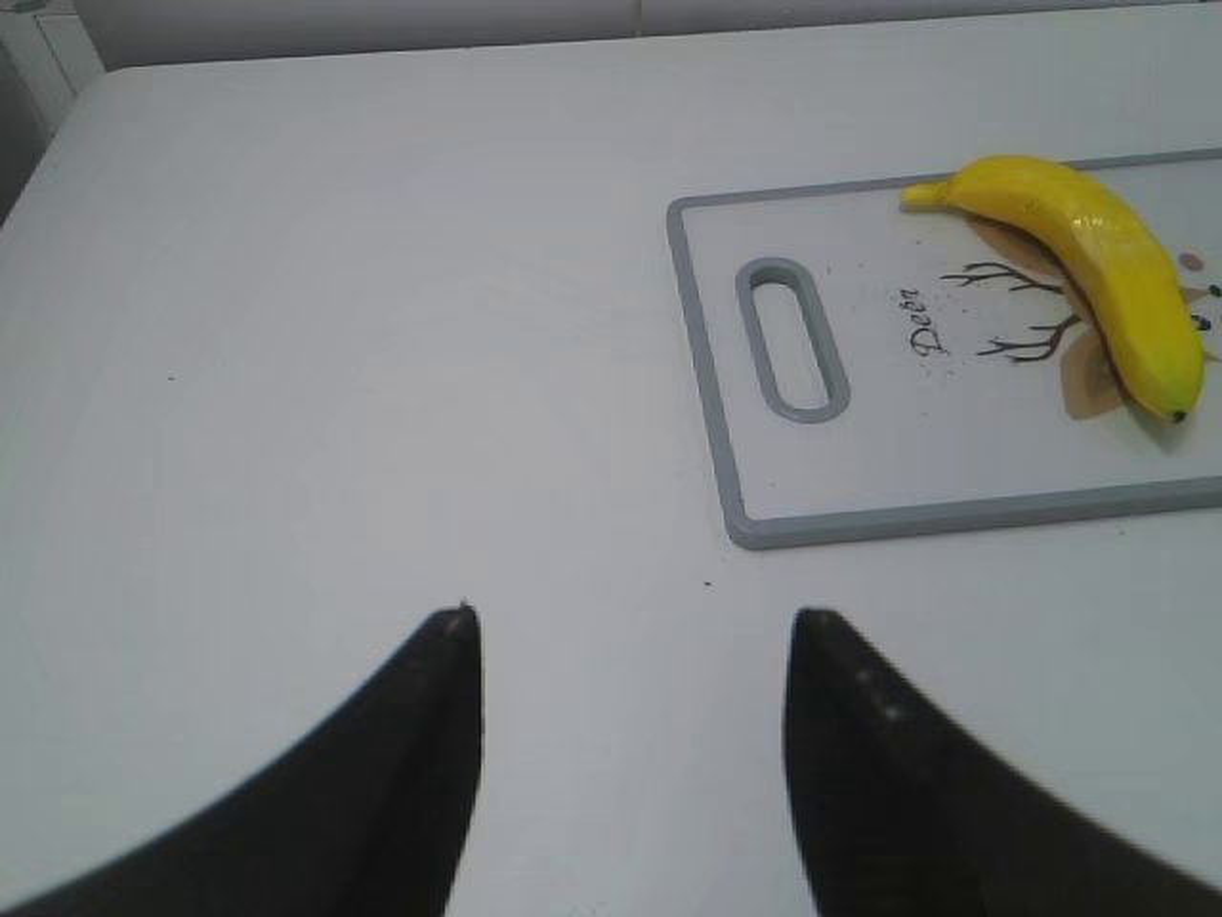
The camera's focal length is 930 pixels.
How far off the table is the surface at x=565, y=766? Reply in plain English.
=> It's 0.0 cm up.
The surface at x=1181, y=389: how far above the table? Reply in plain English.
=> Its height is 3.1 cm.
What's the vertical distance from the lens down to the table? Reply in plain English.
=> It's 33.4 cm up.
